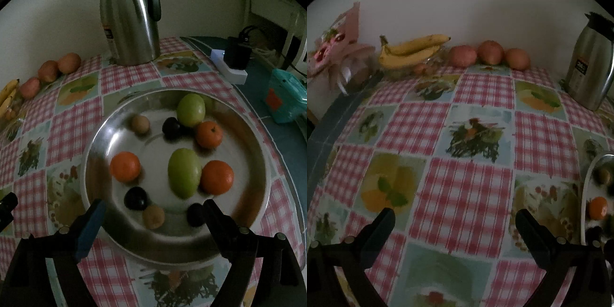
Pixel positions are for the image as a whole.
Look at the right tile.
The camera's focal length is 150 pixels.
<question>How far would I have to move to get from the red-check tablecloth at (466,179) to the spot at pixel (394,268) in a straight line in cm?</question>
<answer>16.7cm</answer>
<question>Given 44cm, is the spot at pixel (530,140) nearer the camera than that?</question>
<answer>yep</answer>
<question>Checking: how far is the red-check tablecloth at (466,179) from my camera right now in cm?</question>
<answer>19.9cm</answer>
<question>Which is closer: the spot at pixel (526,269), the spot at pixel (414,117)?</question>
<answer>the spot at pixel (526,269)</answer>
<question>Say the depth of the spot at pixel (394,268). (Unit: cm)</question>
<answer>13.8cm</answer>
